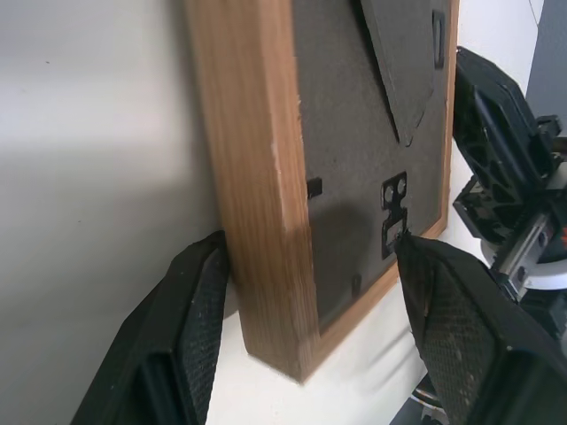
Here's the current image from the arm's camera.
Operator: Using depth, how far is pixel [38, 368] from pixel [213, 166] (cm)?
Robot: They're about 5.6 centimetres apart.
Operator: quick q: pixel [532, 256] farther from cam than pixel [38, 368]? Yes or no?
Robot: yes
Operator: I'm wondering how far pixel [169, 197] is from pixel [151, 257]. [cm]
Robot: They're about 1.4 centimetres apart.
Operator: What depth would a depth sensor at the camera report for pixel [213, 166] (cm)?
Robot: Pixel [213, 166] sits about 8.5 centimetres away.
Operator: What is the true 3D distance from pixel [285, 345] to pixel [532, 256] (cm)?
Robot: Around 11.1 centimetres.
Operator: What's the camera depth reading for pixel [285, 345] (cm)?
Robot: Looks like 9.1 centimetres.
Operator: So how far away from us is pixel [169, 197] in this picture (cm)?
Robot: Roughly 8.1 centimetres.
Operator: For this image, determine the depth of pixel [150, 37]. [cm]
Robot: 7.3 centimetres or so.
